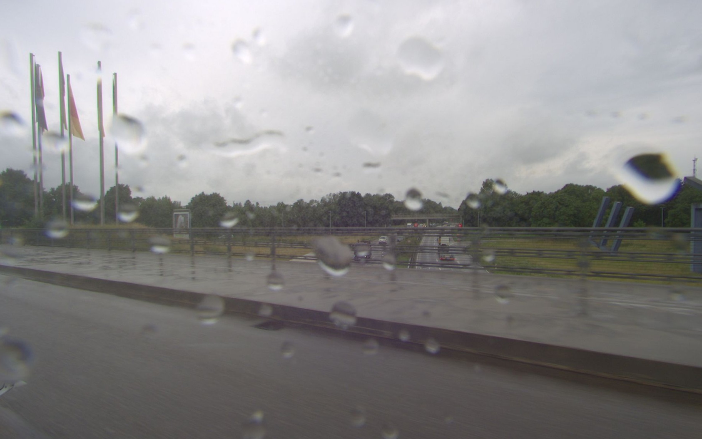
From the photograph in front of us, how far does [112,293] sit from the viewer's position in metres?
8.56

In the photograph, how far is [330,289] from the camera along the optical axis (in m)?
7.38

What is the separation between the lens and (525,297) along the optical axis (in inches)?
249

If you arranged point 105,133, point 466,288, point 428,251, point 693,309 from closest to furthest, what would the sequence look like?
1. point 693,309
2. point 466,288
3. point 428,251
4. point 105,133

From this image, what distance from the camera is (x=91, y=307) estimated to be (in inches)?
274

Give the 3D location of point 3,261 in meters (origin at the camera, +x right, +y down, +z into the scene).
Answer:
(-12.67, 1.49, 13.72)

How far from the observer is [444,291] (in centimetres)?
696

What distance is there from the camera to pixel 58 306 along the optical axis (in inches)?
277

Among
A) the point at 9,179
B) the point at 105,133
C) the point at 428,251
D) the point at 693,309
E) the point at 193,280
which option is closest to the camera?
the point at 693,309

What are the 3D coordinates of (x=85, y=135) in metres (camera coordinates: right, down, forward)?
(-35.10, -10.68, 50.07)

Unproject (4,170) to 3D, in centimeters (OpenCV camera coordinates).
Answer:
(-7109, -956, 7751)

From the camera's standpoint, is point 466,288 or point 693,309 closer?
point 693,309

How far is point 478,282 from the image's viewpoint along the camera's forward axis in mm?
8450

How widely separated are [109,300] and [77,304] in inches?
20.5

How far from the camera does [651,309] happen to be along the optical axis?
5553 millimetres

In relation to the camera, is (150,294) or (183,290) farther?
(150,294)

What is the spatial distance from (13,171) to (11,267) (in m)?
87.5

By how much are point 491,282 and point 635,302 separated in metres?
2.42

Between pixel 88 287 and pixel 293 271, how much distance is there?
511 cm

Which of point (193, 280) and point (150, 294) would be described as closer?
point (150, 294)

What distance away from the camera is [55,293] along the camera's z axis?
8531 mm

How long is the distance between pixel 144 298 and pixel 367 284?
4.73 m

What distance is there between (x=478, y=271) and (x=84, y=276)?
1013 centimetres
